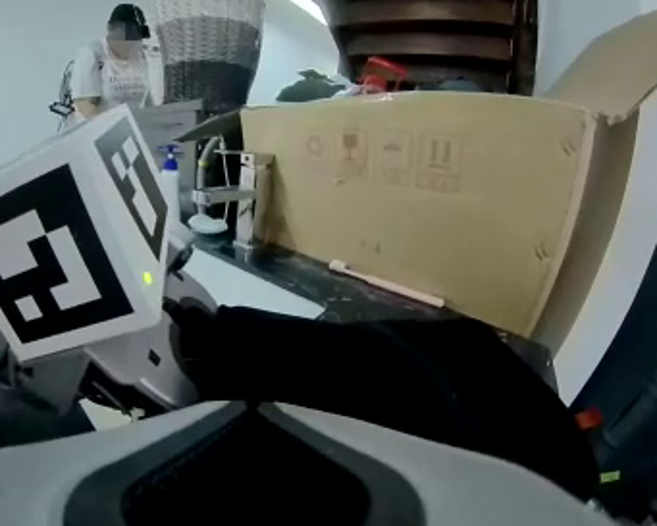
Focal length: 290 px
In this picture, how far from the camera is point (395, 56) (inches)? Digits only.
73.4
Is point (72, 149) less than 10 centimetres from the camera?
yes
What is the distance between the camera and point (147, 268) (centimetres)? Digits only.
8.4
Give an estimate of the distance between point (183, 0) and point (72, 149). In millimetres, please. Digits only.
998
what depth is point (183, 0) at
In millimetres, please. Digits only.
619
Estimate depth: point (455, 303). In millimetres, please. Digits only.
409
